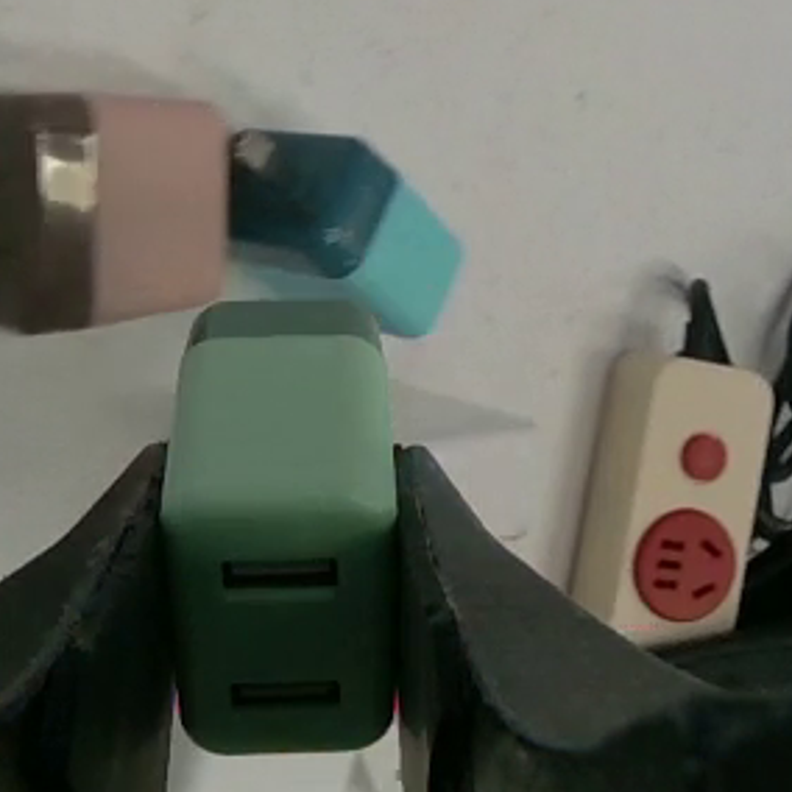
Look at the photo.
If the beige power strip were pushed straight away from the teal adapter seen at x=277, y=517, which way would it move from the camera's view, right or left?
right
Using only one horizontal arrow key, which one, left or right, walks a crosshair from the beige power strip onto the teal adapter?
left
